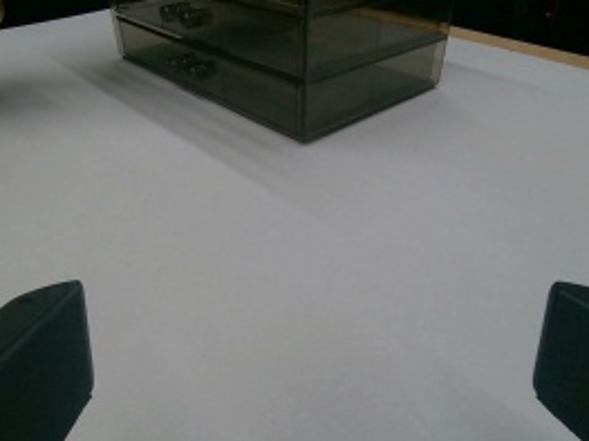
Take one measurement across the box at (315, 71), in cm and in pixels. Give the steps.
Physical size ≈ 21.2 cm
Endpoints: (155, 71), (440, 71)
Apparent size = 440 - 155 = 285 px
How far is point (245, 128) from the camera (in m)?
0.307
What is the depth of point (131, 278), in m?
0.201
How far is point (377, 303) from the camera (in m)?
0.185
